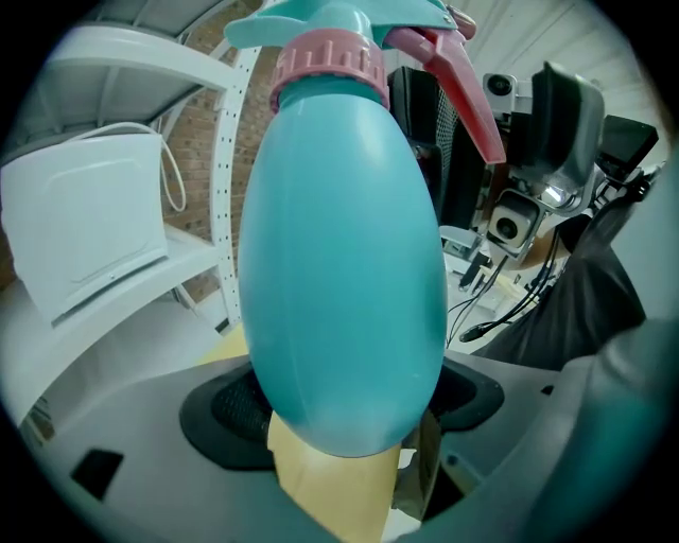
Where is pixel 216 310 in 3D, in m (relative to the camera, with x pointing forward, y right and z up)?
(1.063, -1.024, -0.306)

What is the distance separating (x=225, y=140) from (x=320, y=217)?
1.429 ft

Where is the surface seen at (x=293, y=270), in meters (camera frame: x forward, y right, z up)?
(0.047, -0.016, 0.000)

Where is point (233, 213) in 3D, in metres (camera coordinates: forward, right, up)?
(1.056, -0.862, 0.452)

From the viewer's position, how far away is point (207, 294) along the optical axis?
1.015 m

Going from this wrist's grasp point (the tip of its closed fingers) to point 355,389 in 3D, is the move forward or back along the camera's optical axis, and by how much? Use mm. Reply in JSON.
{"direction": "back", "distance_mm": 61}

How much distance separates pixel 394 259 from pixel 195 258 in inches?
17.77

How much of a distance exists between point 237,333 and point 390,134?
63.0 centimetres

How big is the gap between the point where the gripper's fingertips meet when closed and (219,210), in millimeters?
434

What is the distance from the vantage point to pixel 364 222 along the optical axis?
4.5cm

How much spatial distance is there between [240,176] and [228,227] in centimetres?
96.7

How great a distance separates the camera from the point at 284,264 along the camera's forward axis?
48mm

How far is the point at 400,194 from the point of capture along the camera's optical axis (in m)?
0.047

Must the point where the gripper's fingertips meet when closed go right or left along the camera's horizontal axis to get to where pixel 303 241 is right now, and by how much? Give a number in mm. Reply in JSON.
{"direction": "left", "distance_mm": 20}

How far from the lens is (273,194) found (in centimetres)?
4.8

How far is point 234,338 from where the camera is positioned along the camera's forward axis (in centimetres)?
45.0

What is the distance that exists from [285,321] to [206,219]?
1.258 m

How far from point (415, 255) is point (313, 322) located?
39 mm

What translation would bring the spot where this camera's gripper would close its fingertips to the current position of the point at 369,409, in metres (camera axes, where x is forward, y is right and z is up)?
(-0.059, 0.001, -0.001)

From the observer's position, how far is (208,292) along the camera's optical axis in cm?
102.2

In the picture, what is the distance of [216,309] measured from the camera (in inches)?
41.96

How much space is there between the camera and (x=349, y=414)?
0.051m
